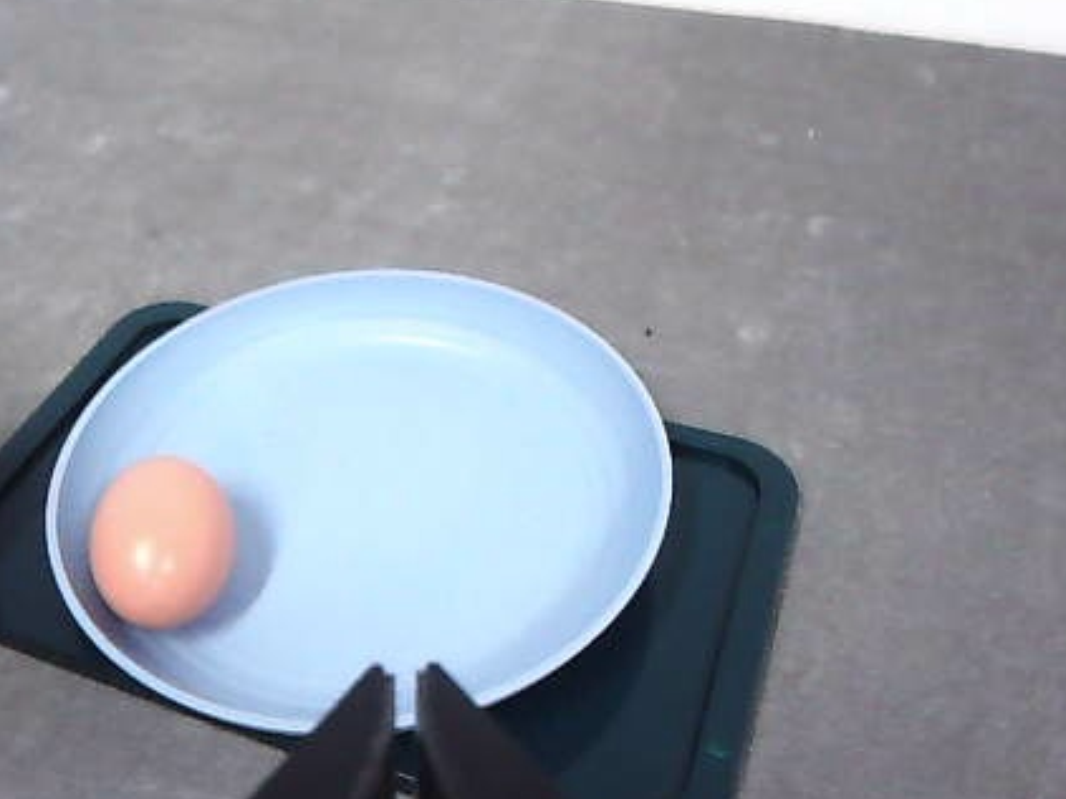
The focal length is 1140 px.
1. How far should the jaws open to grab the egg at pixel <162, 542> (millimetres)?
44 millimetres
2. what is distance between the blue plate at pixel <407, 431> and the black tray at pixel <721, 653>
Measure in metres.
0.130 metres
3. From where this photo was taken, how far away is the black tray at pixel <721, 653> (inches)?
13.5 inches
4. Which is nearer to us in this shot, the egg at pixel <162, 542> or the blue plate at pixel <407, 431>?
The egg
